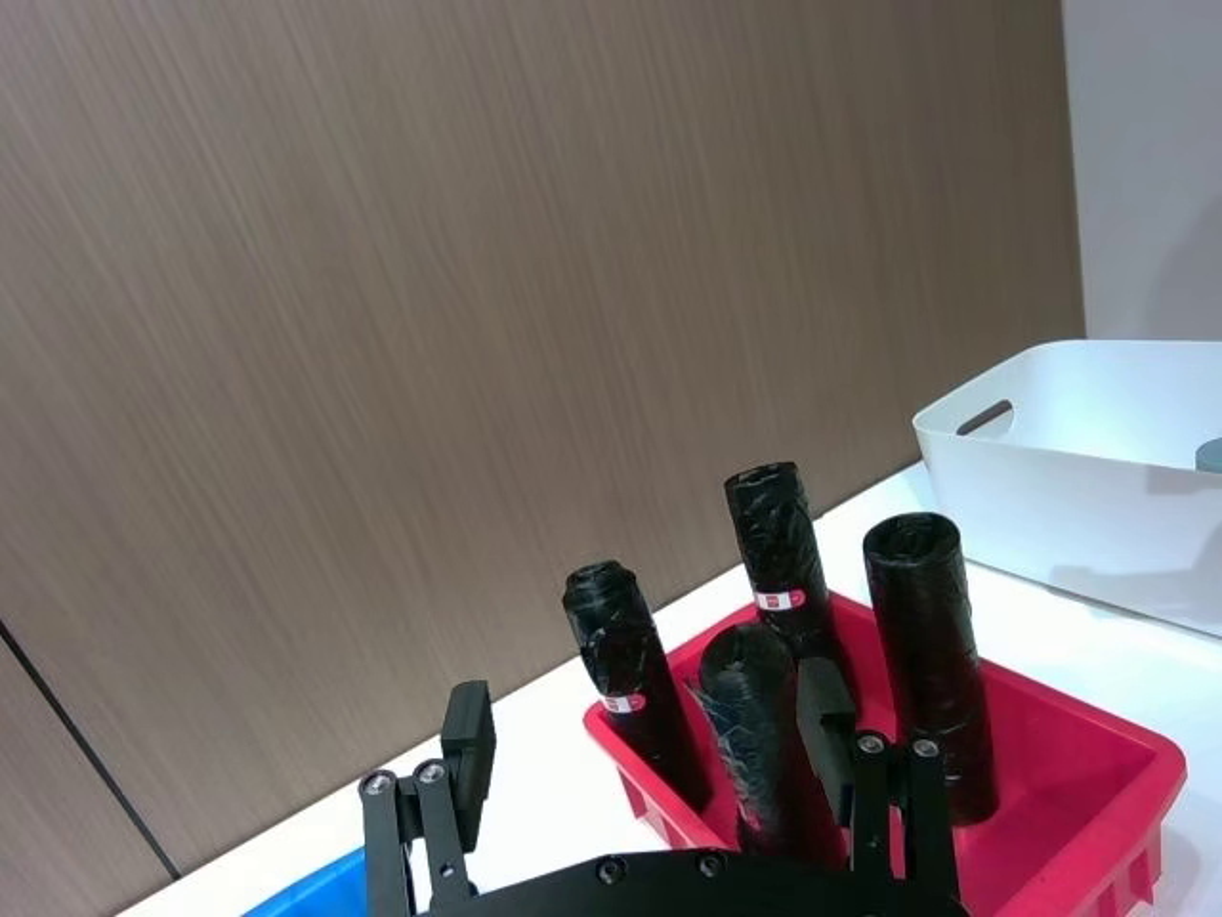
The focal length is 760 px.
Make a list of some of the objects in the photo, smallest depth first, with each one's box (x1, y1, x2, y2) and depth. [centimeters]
- black wrapped cylinder: [693, 625, 844, 867]; 28.8 cm
- black wrapped cylinder: [863, 512, 999, 825]; 32.5 cm
- red plastic basket: [584, 596, 1186, 917]; 35.2 cm
- black wrapped cylinder: [561, 560, 710, 810]; 39.1 cm
- black wrapped cylinder: [724, 462, 852, 682]; 43.4 cm
- white plastic bin: [913, 340, 1222, 634]; 46.5 cm

